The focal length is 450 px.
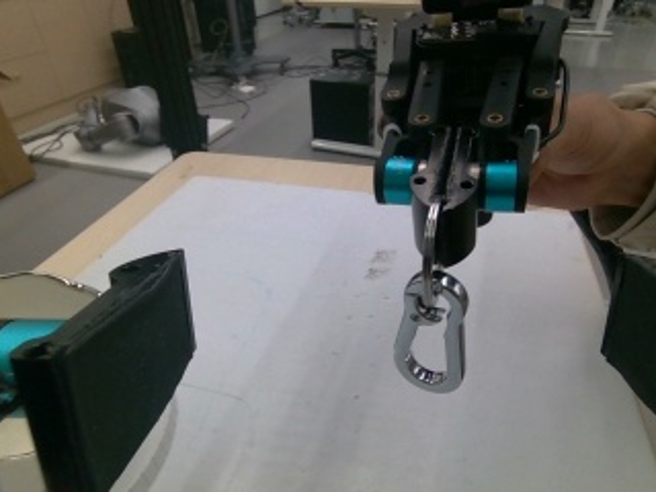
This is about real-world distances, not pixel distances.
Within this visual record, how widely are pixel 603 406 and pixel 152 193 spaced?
1.890 feet

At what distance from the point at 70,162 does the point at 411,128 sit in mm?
2307

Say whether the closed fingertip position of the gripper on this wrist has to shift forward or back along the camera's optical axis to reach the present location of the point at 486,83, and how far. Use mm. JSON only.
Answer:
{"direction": "forward", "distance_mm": 63}

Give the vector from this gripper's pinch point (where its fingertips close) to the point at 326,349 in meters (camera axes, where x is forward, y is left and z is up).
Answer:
(0.250, 0.016, -0.077)

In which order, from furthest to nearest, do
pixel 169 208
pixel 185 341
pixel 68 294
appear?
pixel 169 208 > pixel 68 294 > pixel 185 341

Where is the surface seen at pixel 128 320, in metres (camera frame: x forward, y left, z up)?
(0.069, 0.030, -0.011)

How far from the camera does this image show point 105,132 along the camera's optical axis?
214.0cm

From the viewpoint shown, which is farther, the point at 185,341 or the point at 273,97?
the point at 273,97

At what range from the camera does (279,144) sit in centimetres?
224.7

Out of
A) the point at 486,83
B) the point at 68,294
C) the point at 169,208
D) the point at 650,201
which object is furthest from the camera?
the point at 169,208

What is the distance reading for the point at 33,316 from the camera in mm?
298

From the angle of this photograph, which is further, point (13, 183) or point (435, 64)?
point (13, 183)

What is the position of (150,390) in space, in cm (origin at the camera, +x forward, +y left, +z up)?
(7.5, 2.9, -2.4)

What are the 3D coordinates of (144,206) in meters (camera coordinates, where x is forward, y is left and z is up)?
(0.599, 0.240, 0.053)

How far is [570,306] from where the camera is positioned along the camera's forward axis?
39.0 centimetres

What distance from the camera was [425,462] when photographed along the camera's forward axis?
0.282 metres

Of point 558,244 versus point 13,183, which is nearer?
point 558,244

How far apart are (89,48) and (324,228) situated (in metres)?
2.896

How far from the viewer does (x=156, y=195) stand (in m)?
0.624

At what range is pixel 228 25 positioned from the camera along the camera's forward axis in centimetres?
330.3

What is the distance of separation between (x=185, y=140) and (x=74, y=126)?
145.8cm

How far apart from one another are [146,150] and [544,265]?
6.810 feet

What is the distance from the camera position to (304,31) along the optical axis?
14.719ft

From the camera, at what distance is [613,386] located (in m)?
0.319

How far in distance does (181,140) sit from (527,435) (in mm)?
1324

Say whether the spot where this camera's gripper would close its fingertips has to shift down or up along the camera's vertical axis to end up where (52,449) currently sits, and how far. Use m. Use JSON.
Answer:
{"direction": "down", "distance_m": 0.018}

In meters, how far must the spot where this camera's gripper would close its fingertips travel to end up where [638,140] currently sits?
0.195
